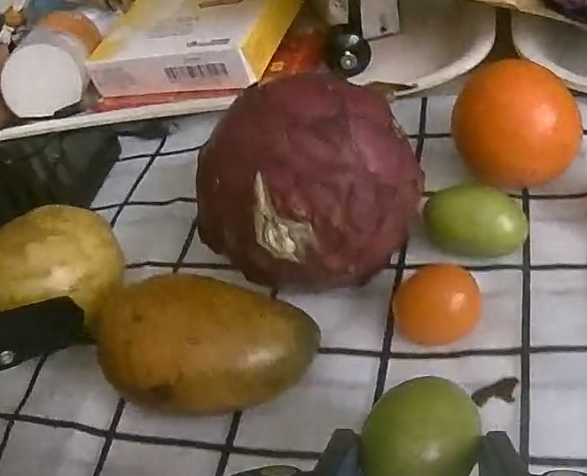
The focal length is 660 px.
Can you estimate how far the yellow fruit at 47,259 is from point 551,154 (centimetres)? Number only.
18.9
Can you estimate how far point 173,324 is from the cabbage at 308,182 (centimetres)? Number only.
6.1
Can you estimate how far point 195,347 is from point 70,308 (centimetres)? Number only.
5.7
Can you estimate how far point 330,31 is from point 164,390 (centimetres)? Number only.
23.7
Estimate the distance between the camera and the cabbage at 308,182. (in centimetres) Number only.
20.1
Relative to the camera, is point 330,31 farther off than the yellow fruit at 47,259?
Yes
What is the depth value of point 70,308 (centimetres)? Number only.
22.8
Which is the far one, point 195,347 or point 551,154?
point 551,154
